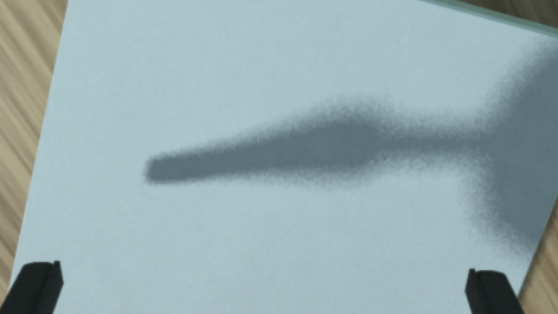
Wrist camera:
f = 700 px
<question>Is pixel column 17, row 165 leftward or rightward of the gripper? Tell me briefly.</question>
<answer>Should be left.</answer>
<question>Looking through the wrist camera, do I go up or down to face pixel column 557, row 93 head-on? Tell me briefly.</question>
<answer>Move up in the image.</answer>
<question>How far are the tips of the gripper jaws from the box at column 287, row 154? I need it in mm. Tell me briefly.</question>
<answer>About 34 mm straight-line.</answer>
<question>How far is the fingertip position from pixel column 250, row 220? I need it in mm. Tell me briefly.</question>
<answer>Approximately 30 mm.</answer>
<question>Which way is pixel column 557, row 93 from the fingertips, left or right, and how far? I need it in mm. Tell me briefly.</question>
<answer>Should be 70 mm right.</answer>
